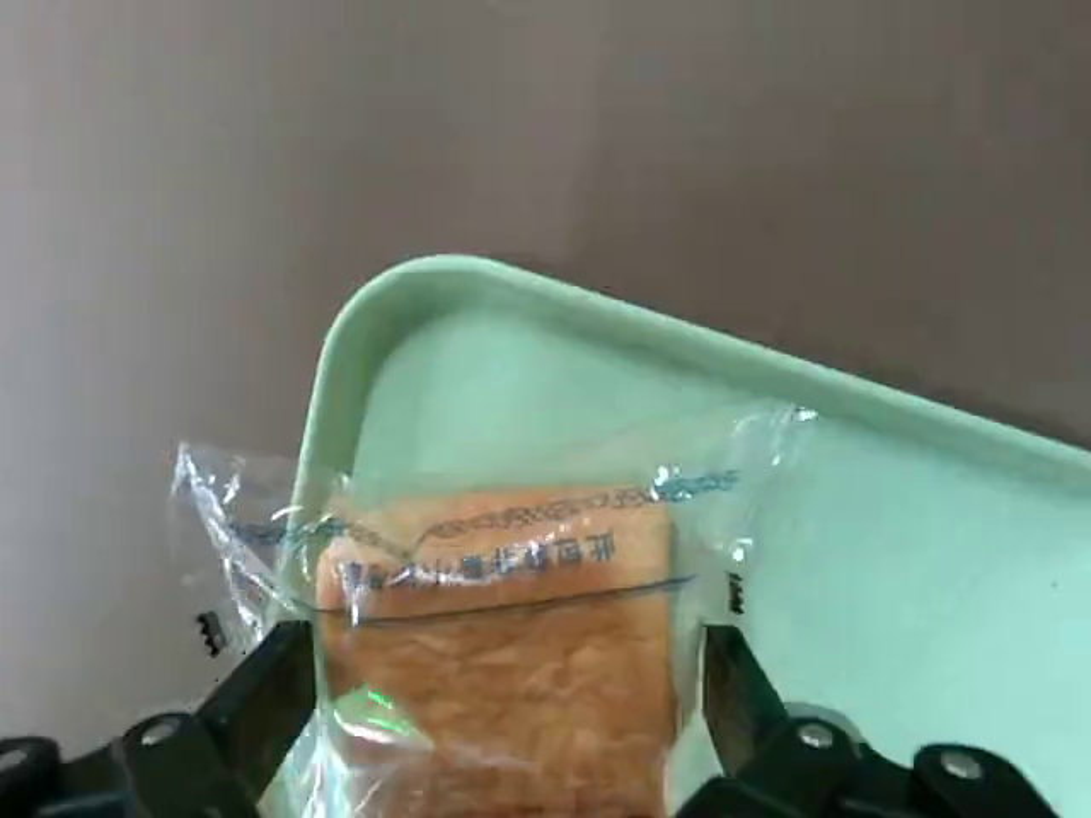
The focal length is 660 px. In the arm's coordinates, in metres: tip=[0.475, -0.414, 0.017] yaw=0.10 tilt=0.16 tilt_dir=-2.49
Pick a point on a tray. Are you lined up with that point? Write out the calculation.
Tray: at (917, 595)
Spot straight below the gripper: (513, 632)
Error right in the picture: about 0.094 m
Error up in the picture: about 0.008 m
Picture right, in the arm's axes = (cos(yaw), sin(yaw)) = (cos(0.10), sin(0.10)) = (0.995, 0.100)
Picture up, in the arm's axes = (-sin(yaw), cos(yaw)) = (-0.100, 0.995)
Move = error right * picture right + error up * picture up = 0.094 * (0.995, 0.100) + 0.008 * (-0.100, 0.995) = (0.093, 0.017) m
New position = tip + move = (0.475, -0.414) + (0.093, 0.017) = (0.568, -0.397) m
Distance to move = sqrt(0.093^2 + 0.017^2) = 0.095 m
Lined up (within 0.02 m)? 0.095 >= 0.02, so no
